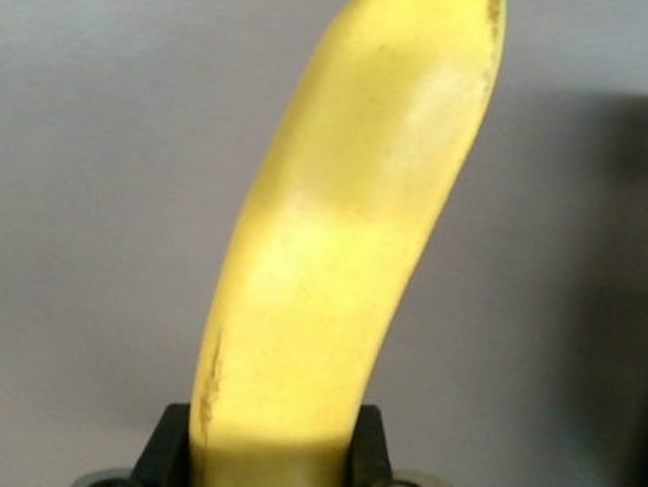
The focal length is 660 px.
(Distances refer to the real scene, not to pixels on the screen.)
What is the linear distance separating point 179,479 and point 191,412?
14 millimetres

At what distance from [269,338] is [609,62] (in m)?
0.237

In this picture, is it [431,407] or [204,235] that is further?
[431,407]

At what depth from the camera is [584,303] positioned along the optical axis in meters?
0.323

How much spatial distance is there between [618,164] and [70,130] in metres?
0.252

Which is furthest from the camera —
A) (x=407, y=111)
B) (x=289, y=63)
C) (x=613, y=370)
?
(x=613, y=370)

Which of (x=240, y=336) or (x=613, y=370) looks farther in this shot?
(x=613, y=370)

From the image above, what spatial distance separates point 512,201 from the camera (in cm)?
30.8

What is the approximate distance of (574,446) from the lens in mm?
344

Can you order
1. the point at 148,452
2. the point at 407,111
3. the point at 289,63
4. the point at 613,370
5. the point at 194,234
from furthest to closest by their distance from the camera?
the point at 613,370, the point at 194,234, the point at 289,63, the point at 148,452, the point at 407,111

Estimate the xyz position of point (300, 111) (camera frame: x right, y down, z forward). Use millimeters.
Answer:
(-4, -24, 121)

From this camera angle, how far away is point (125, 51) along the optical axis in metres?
0.288

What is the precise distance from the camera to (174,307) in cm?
32.0

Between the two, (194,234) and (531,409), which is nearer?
(194,234)

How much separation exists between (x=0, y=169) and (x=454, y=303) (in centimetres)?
22.4

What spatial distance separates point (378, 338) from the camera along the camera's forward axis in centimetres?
13.2

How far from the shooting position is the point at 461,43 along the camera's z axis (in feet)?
0.368

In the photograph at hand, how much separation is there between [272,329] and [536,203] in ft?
0.709

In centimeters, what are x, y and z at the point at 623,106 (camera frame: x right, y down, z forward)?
(13.5, -6.2, 29.7)

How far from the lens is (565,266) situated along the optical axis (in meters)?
0.317

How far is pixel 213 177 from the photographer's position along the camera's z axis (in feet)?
0.996

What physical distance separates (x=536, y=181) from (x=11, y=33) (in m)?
0.247

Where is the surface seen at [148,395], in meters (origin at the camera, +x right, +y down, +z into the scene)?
(-0.088, 0.076, 0.333)
